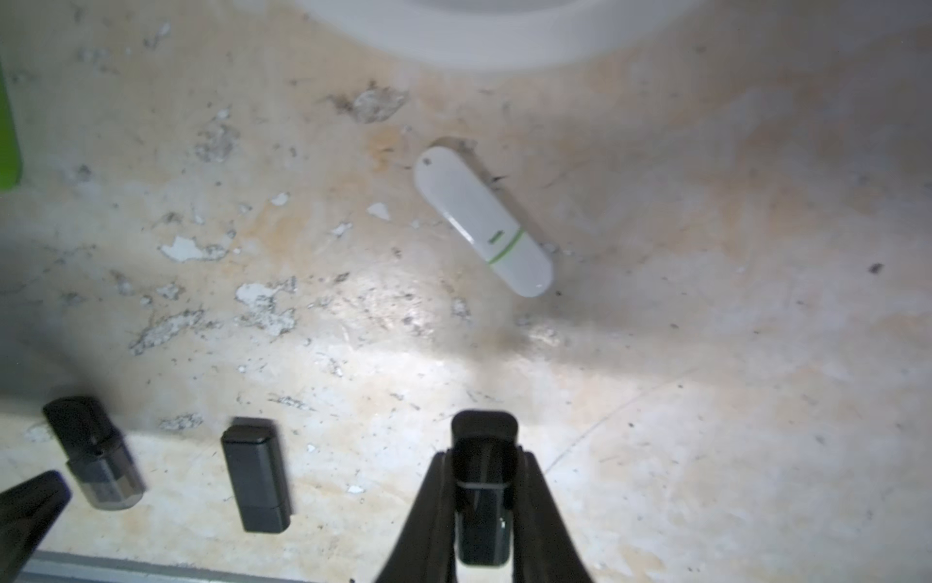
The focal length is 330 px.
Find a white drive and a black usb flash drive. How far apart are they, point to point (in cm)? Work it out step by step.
White drive: pixel (482, 222), depth ≈ 11.5 cm
Black usb flash drive: pixel (482, 505), depth ≈ 7.1 cm
Offset in the image plane ≈ 6.5 cm
Depth offset = 11.5 - 7.1 = 4.4 cm
Total distance = sqrt(offset in the image plane^2 + depth offset^2) = sqrt(6.5^2 + 4.4^2) = 7.8 cm
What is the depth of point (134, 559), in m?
0.174
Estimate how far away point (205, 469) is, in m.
0.154
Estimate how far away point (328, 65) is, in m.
0.103
